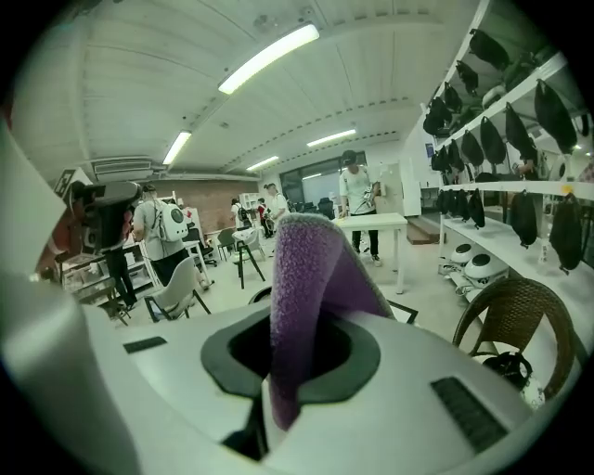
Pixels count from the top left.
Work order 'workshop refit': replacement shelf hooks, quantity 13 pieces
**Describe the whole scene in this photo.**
A fisheye view shows a bright white room with long ceiling lights, where several people are standing among tables and chairs. In the foreground, a purple piece of fuzzy material stands up from a dark opening in a pale device. Shelves along the right side have many dark items hanging from them.

**Pixel column 194, row 148 or the purple cloth located at column 302, row 288, farther from camera?**
pixel column 194, row 148

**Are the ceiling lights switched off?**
No, they are on.

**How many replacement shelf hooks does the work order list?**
13 pieces

**What's the depth to pixel column 293, row 105, in feet?**
approx. 6.7 feet

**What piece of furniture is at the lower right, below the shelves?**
A brown woven chair.

**Which is closer to the camera if you compare pixel column 319, row 175 and pixel column 222, row 139?**
pixel column 222, row 139

